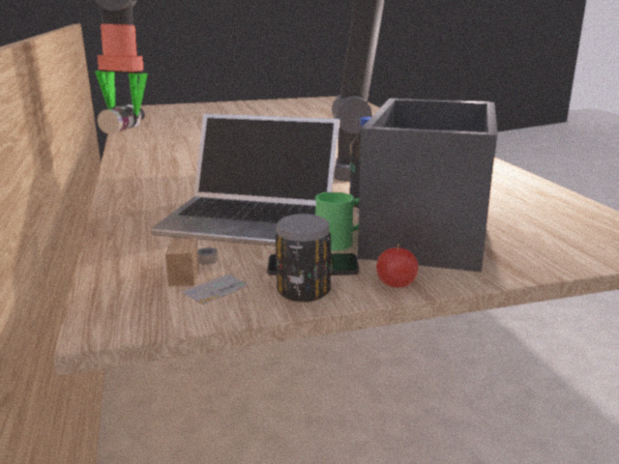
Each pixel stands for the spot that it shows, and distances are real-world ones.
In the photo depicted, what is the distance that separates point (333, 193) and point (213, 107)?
1.476 metres

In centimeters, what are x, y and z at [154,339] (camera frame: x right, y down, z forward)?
(-19.8, 13.8, 73.2)

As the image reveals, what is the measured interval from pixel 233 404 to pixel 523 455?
32.36 inches

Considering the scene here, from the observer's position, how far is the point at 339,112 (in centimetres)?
131.8

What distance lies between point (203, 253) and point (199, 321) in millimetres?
189

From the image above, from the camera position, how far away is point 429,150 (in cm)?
86.2

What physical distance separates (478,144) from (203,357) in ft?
4.520

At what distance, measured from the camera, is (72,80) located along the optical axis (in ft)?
5.987

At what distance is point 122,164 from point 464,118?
35.59 inches

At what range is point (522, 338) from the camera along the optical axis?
80.36 inches

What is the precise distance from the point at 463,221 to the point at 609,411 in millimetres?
1152

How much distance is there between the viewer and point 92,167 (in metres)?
2.131

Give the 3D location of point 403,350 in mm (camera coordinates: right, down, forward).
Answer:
(325, 409, 1977)

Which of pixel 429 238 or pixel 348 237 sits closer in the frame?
pixel 429 238

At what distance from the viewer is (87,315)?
790 mm

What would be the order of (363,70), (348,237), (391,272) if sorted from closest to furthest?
(391,272) < (348,237) < (363,70)

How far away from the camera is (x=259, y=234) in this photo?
3.384ft

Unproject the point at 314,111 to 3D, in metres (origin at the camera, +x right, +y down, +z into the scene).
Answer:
(0.021, -0.475, 2.259)

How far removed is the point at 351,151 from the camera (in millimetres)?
1170

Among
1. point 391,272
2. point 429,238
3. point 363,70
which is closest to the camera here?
point 391,272

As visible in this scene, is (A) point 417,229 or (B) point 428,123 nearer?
(A) point 417,229

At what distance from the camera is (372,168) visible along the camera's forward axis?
896 millimetres
